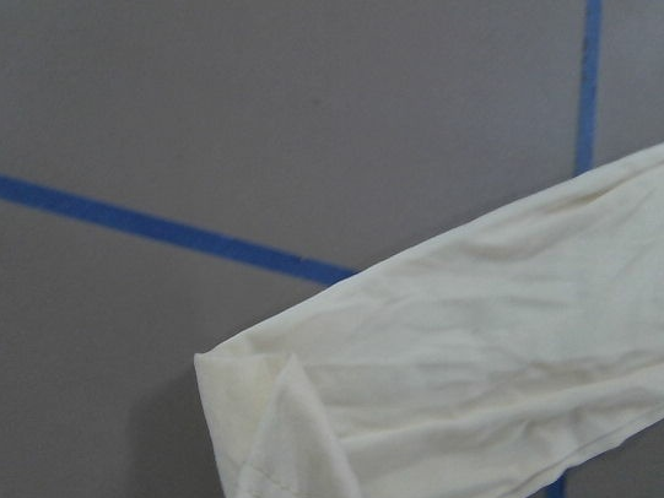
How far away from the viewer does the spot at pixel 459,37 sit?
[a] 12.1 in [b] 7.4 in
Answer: a
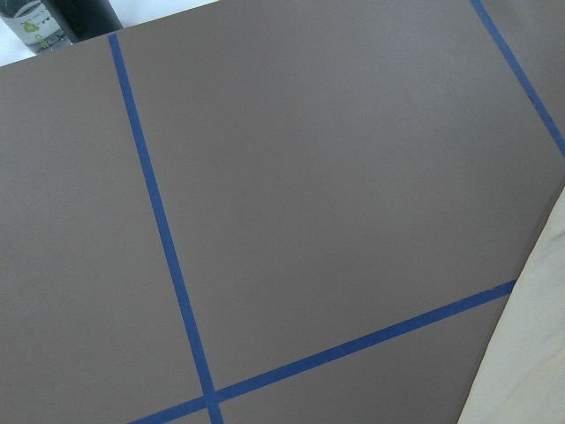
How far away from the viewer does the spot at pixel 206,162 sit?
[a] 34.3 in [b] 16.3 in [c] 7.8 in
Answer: b
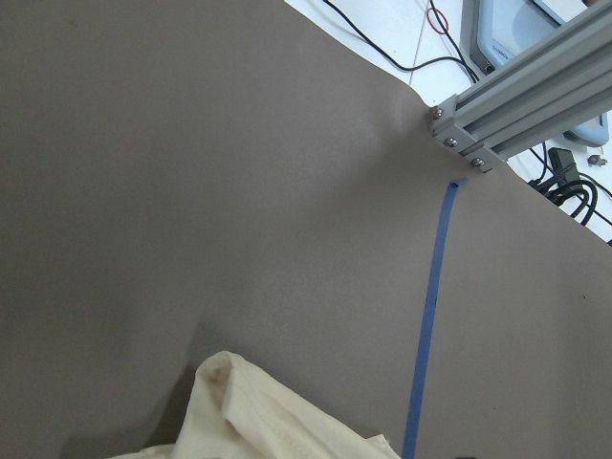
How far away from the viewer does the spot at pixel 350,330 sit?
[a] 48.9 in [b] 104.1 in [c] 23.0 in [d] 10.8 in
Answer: d
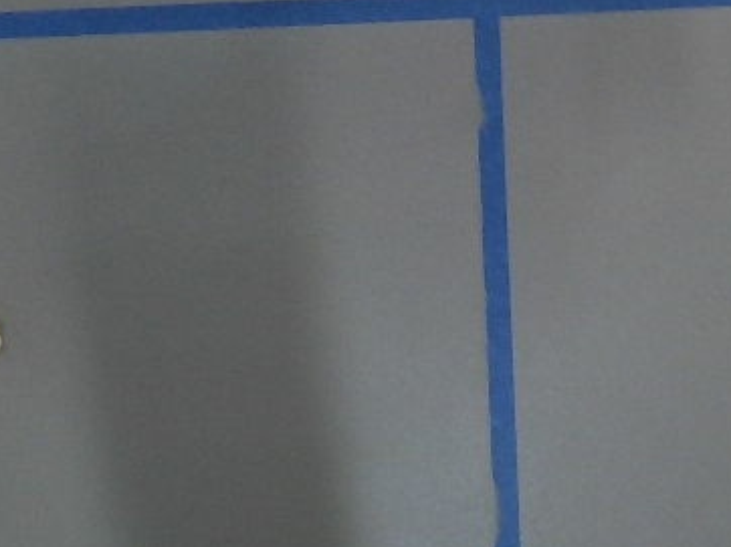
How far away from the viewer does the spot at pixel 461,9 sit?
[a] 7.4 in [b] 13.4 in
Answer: b
